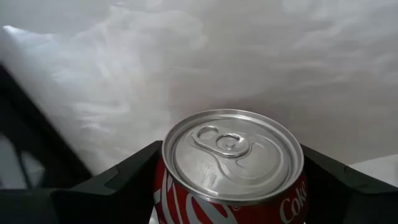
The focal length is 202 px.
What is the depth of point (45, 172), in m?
0.127
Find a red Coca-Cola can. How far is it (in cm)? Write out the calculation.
Location: (233, 164)
Endpoints: (157, 166), (303, 166)
Size in pixels = 303 - 157 = 146 px
Real size ≈ 5.6 cm
Distance from the camera = focal length * real size / size in pixels = 202 * 5.6 / 146 = 7.7 cm
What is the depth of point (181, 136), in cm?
9.0
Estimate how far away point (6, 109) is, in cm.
11.3
